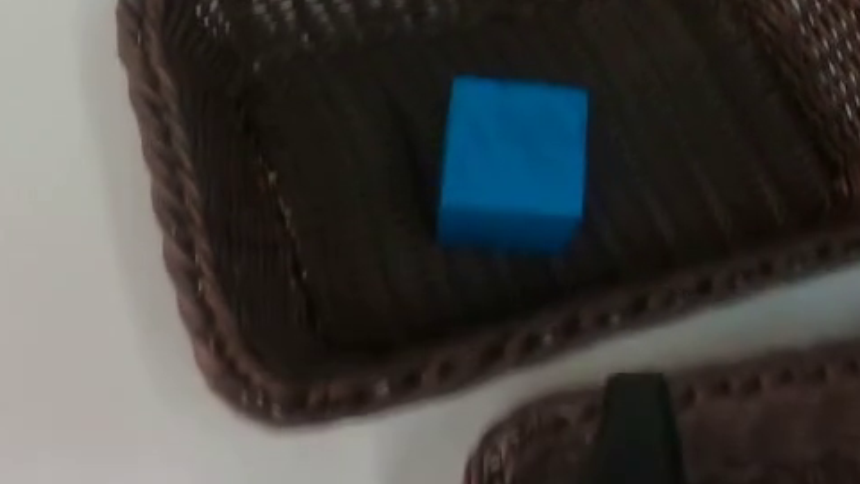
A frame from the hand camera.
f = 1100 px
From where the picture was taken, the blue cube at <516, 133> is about 0.387 metres away.
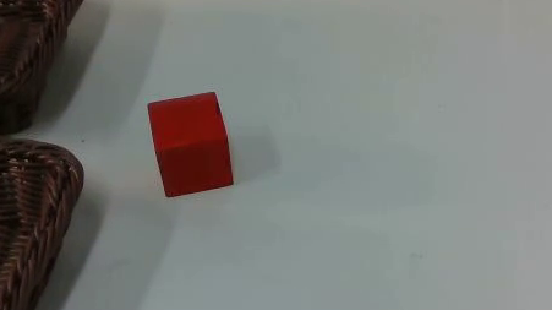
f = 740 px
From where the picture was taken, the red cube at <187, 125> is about 0.506 metres away.
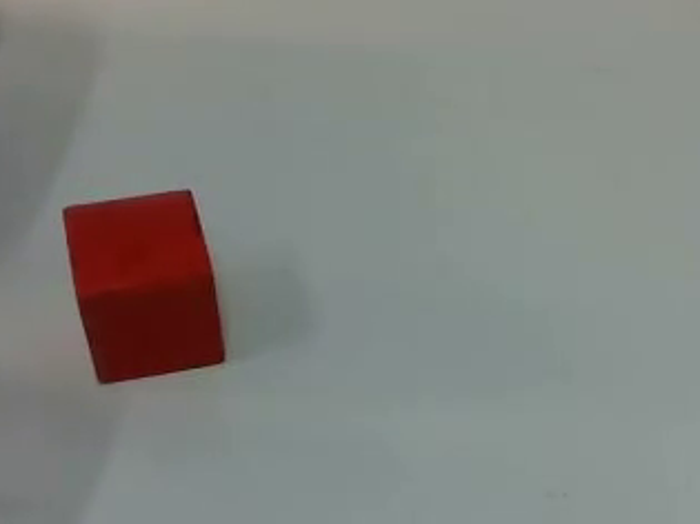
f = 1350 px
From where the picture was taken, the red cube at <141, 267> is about 0.490 metres away.
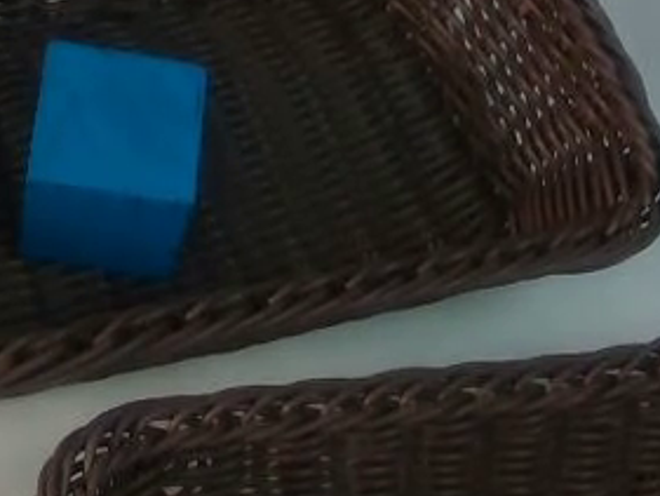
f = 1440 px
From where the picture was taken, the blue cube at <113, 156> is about 0.419 metres away.
